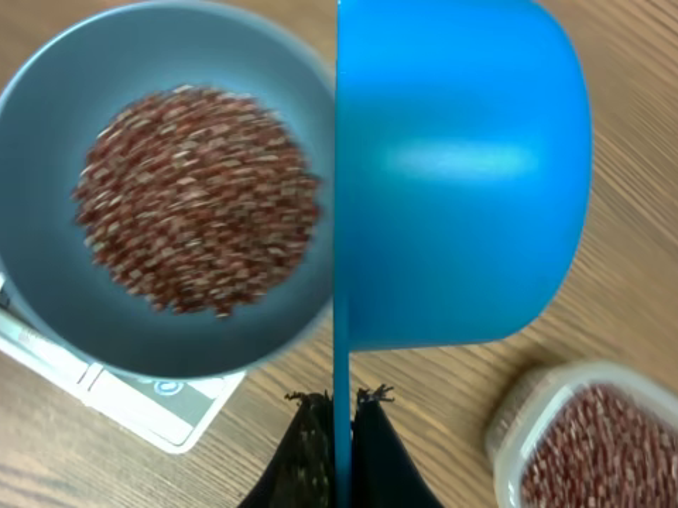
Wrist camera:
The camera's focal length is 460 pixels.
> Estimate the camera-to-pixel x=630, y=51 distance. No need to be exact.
33 centimetres
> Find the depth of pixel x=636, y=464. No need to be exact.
30 centimetres
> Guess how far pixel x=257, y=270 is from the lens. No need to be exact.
25 centimetres
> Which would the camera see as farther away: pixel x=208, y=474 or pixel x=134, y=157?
pixel x=208, y=474
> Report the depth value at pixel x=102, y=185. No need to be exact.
24 centimetres
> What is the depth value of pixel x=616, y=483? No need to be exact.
30 centimetres
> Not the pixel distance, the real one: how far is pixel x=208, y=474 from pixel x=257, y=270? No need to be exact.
15 centimetres
